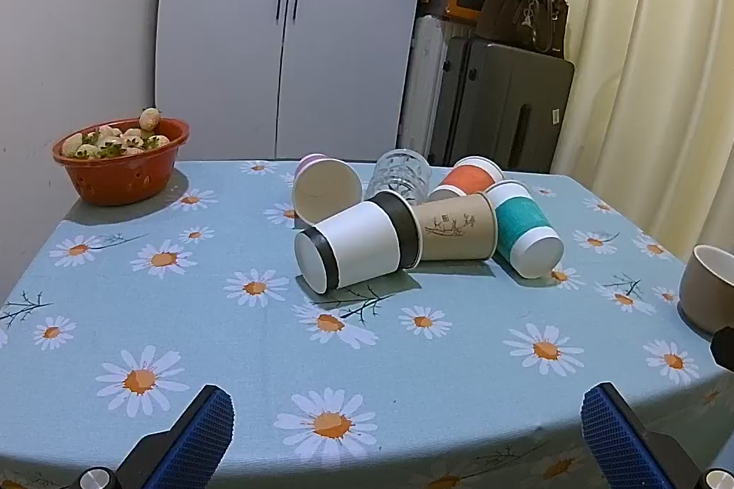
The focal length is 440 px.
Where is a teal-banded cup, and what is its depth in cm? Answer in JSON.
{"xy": [532, 249], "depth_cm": 40.9}
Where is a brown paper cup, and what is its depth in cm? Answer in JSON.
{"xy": [457, 226], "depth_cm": 40.5}
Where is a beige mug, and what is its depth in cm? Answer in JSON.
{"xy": [721, 290], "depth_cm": 35.7}
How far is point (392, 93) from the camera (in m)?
1.690
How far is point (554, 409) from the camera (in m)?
0.285
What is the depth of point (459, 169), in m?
0.514
